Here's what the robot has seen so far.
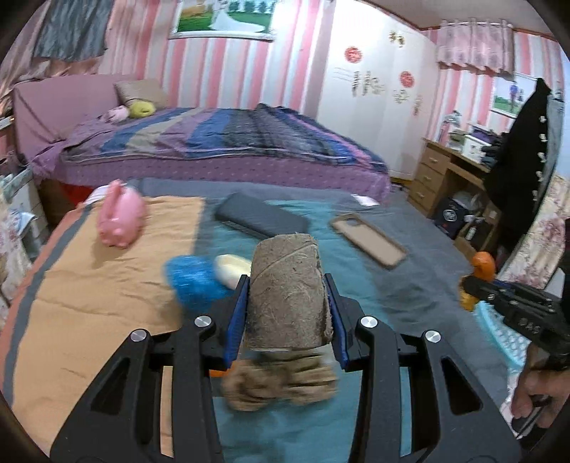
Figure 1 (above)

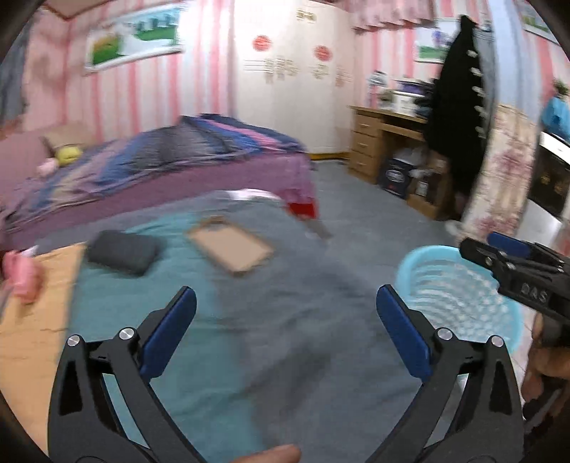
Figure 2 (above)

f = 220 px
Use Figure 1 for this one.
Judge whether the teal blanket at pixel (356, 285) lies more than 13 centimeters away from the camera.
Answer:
Yes
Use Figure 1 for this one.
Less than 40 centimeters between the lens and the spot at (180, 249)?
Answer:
Yes
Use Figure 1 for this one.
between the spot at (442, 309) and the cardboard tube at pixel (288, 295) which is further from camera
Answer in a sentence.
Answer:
In terms of distance to the camera, between the spot at (442, 309) and the cardboard tube at pixel (288, 295) the larger belongs to the spot at (442, 309).
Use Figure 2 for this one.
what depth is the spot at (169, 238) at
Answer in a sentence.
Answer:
Along the camera's viewing axis, the spot at (169, 238) is 34.0 centimeters out.
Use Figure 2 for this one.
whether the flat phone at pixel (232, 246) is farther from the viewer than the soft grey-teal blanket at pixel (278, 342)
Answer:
Yes
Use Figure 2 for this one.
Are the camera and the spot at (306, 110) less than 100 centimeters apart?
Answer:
No
